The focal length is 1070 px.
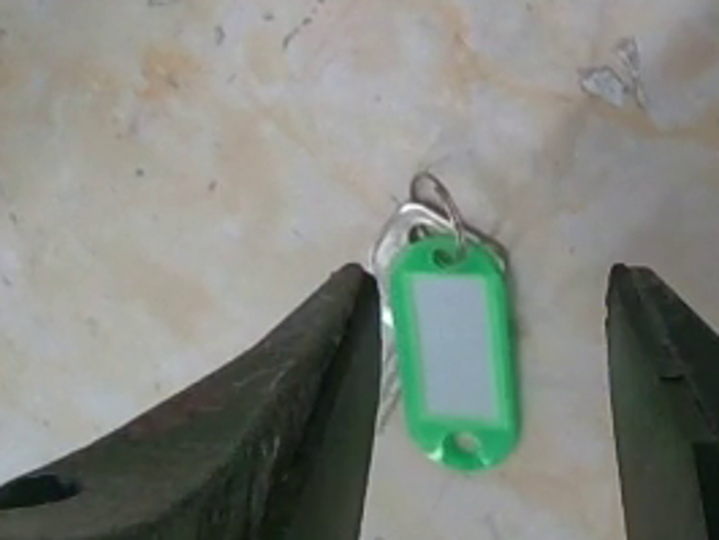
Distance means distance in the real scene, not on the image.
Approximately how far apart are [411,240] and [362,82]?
3.0 centimetres

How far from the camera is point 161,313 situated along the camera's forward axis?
0.762 feet

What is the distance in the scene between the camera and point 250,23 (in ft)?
0.644

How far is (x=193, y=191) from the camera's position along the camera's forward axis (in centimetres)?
21.6

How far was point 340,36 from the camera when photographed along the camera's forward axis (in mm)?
189

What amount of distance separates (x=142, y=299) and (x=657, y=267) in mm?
110

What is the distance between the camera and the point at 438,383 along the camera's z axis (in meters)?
0.207

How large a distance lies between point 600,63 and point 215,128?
3.04 inches

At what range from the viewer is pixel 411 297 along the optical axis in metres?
0.200

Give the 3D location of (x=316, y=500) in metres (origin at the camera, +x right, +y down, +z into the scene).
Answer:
(-0.003, 0.020, 0.099)

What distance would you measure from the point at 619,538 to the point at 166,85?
0.122m

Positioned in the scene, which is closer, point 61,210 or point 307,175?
point 307,175

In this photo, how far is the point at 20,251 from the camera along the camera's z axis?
0.243 metres

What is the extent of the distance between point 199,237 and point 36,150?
0.132ft

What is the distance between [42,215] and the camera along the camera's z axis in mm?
237

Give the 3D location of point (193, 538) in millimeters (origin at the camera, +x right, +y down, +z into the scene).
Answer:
(-9, 15, 65)

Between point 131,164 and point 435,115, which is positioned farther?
point 131,164

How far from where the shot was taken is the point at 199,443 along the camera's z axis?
3.55 inches

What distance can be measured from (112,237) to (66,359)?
3.5 centimetres

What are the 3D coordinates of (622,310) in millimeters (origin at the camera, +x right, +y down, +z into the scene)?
(31, 5, 125)

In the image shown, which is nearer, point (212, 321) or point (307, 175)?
point (307, 175)
